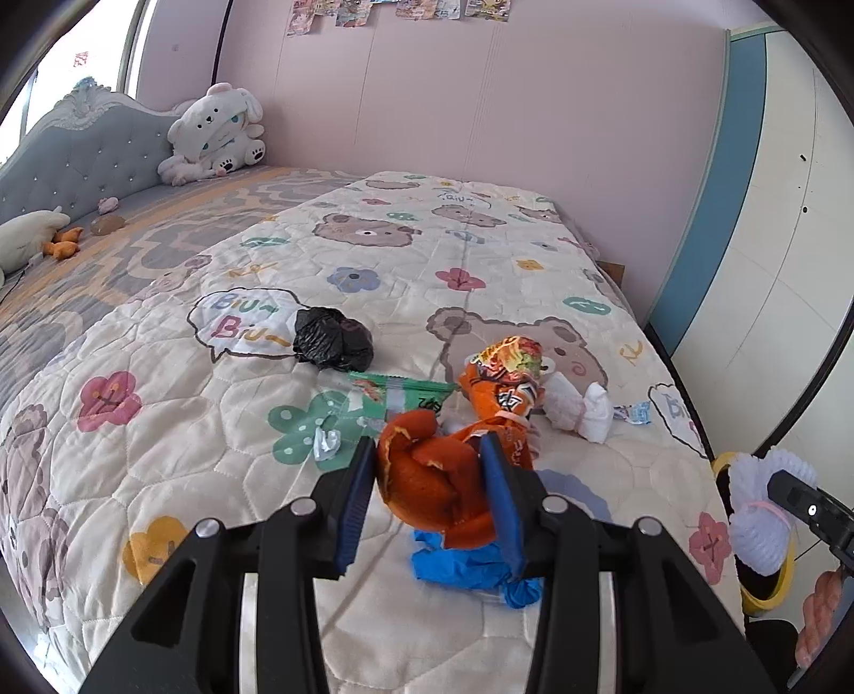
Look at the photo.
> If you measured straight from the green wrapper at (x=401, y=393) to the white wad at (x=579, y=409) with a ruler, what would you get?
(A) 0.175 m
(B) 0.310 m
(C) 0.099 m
A
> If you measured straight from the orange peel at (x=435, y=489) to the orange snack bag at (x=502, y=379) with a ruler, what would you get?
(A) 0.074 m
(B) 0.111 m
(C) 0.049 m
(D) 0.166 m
D
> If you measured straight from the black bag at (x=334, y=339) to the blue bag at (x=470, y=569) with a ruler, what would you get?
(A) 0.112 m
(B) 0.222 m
B
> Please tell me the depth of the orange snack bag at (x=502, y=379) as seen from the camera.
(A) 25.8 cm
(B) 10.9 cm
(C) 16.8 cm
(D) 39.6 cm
A
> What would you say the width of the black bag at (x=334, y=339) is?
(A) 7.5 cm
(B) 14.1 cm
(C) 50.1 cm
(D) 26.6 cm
A
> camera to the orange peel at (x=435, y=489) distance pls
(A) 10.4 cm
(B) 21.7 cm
A
